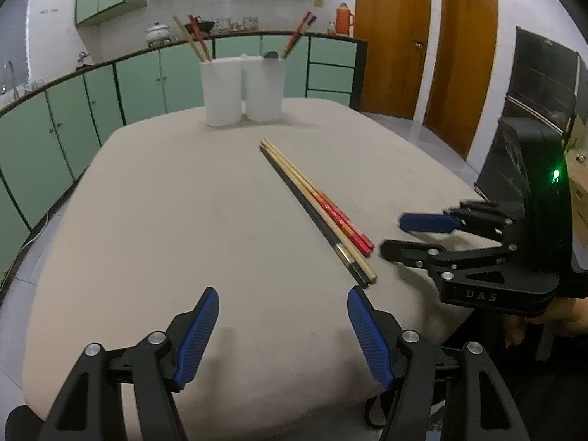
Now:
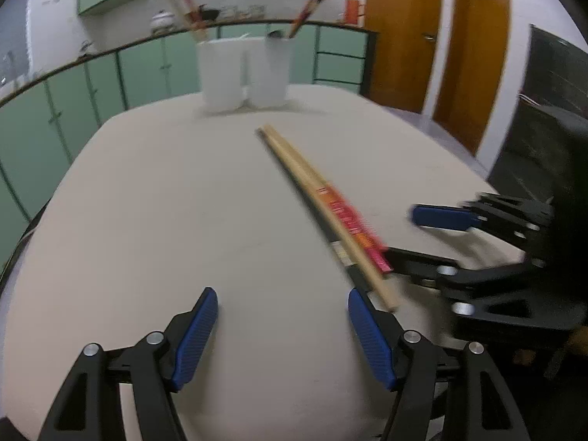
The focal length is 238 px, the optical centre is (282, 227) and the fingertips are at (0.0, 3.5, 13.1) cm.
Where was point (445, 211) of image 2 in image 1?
[430, 217]
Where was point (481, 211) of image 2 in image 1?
[462, 215]
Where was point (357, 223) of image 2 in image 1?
[350, 225]
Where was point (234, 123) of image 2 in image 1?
[234, 136]
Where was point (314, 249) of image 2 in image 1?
[313, 249]
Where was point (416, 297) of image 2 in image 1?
[409, 282]
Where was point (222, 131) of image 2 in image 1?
[224, 144]
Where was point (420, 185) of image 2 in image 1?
[406, 191]
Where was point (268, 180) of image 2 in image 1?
[270, 189]
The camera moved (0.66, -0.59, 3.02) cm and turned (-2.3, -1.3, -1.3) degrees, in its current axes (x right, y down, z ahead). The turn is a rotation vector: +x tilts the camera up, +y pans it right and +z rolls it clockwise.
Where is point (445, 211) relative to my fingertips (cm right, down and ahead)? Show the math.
Match in image 1: (430, 217)
Lens distortion: too large to triangulate
Estimated depth ≈ 15.3 cm
Right of the camera ≈ 12.6 cm
Down from the camera ≈ -1.2 cm
From the fingertips = (right, down, depth) - fingertips = (12.6, -1.2, 15.3) - (0.0, 3.5, 13.1) = (12.6, -4.7, 2.2) cm
Would the fingertips close on that exact spot? no
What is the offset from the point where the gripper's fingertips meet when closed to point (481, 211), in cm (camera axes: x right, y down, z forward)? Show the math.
Match in image 1: (462, 215)
Lens distortion: too large to triangulate
Estimated depth ≈ 13.2 cm
Right of the camera ≈ 14.9 cm
Down from the camera ≈ -1.2 cm
From the fingertips = (right, down, depth) - fingertips = (14.9, -1.2, 13.2) - (0.0, 3.5, 13.1) = (14.9, -4.7, 0.1) cm
Would the fingertips close on that exact spot? no
